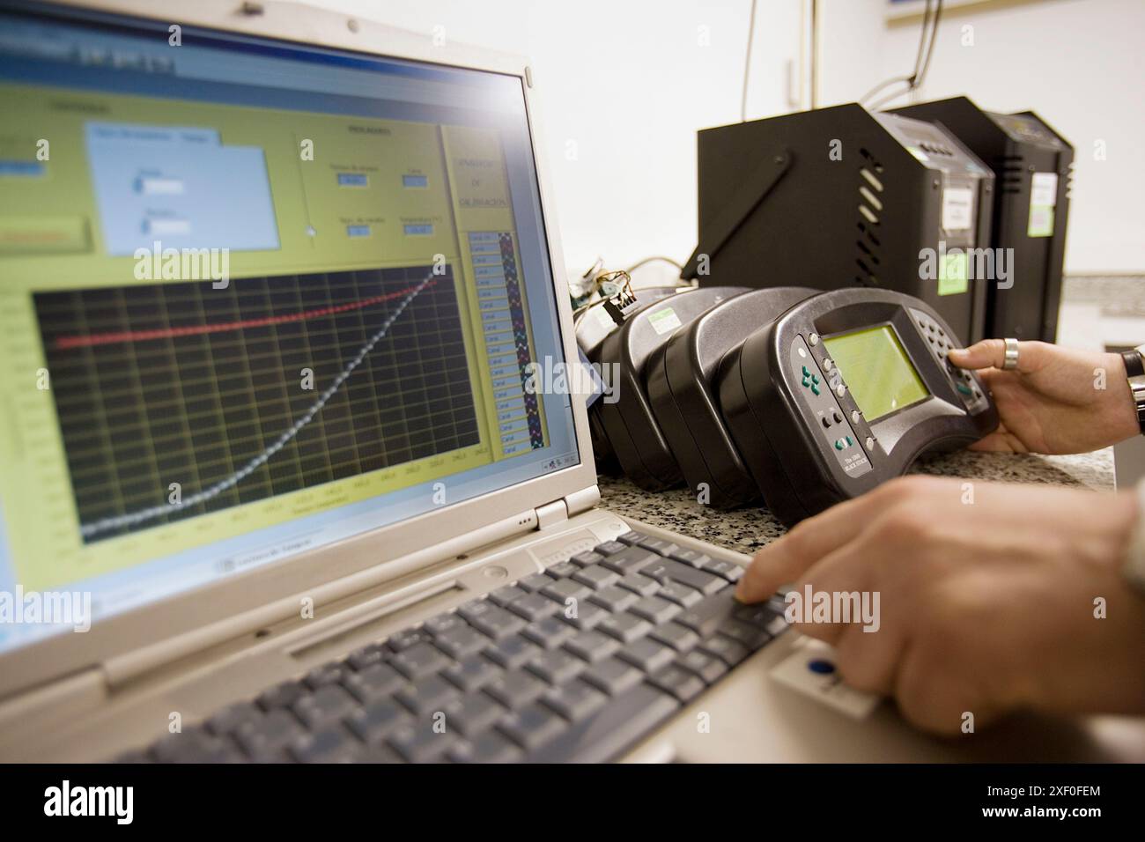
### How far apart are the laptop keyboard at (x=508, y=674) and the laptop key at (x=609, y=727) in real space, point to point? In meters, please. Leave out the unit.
0.038

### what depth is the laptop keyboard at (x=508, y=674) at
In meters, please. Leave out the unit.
0.270

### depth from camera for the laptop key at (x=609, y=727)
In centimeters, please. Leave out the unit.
25.0

